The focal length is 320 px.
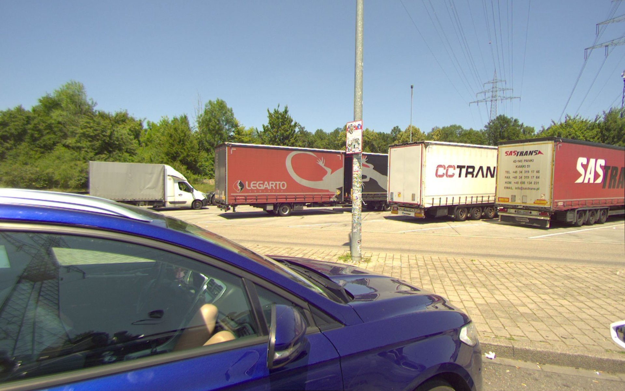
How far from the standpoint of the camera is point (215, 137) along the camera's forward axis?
132 feet

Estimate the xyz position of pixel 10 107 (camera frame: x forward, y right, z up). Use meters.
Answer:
(40.14, -38.08, 10.84)

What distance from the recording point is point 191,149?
121 ft

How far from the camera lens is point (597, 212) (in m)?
17.3

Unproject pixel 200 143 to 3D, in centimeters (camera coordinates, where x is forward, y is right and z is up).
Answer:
(4573, -1641, 746)

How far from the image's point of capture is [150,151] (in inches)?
1522

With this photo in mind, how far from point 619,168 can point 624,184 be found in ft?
3.72

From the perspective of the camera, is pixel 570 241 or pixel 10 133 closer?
pixel 570 241

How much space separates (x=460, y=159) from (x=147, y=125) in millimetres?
41911

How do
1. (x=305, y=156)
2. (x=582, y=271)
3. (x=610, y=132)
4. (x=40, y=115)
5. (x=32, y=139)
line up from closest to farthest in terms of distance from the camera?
(x=582, y=271) → (x=305, y=156) → (x=610, y=132) → (x=32, y=139) → (x=40, y=115)

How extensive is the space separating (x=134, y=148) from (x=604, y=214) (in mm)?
45314

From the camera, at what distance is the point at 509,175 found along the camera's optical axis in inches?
619

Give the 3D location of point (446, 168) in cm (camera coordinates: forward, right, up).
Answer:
(1672, 685, 148)

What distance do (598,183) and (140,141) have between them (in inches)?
1848

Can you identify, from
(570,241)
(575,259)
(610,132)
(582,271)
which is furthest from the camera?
(610,132)

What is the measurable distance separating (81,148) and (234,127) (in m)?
17.0

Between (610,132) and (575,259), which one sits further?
(610,132)

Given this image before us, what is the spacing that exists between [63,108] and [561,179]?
50.8m

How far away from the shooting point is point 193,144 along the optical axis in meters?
38.1

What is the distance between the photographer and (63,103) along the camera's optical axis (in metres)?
38.8

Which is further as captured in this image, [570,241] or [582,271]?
[570,241]

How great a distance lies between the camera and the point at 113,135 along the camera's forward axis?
36.6 meters

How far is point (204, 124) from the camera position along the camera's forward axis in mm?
40804
